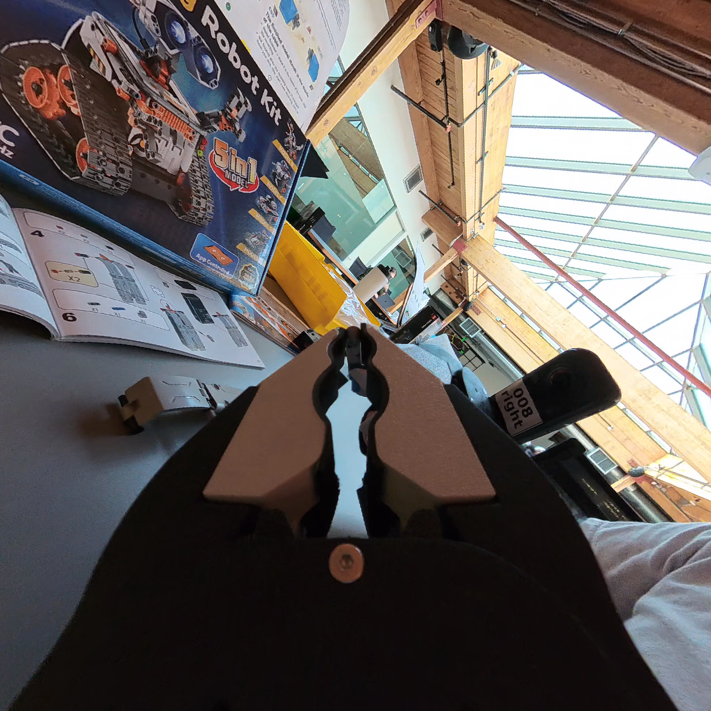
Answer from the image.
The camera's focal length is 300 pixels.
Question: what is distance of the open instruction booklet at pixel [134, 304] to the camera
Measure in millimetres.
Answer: Looks like 228 millimetres.

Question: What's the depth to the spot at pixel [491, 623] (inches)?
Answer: The depth is 1.7 inches.

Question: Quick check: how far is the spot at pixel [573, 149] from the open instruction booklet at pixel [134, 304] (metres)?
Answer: About 6.111 metres, straight-line.

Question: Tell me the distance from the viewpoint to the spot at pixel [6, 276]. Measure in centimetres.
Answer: The spot at pixel [6, 276] sits about 15.1 centimetres away.

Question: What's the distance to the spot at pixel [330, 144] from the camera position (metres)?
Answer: It's roughly 4.755 metres from the lens.

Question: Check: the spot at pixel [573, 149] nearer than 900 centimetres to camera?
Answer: Yes.

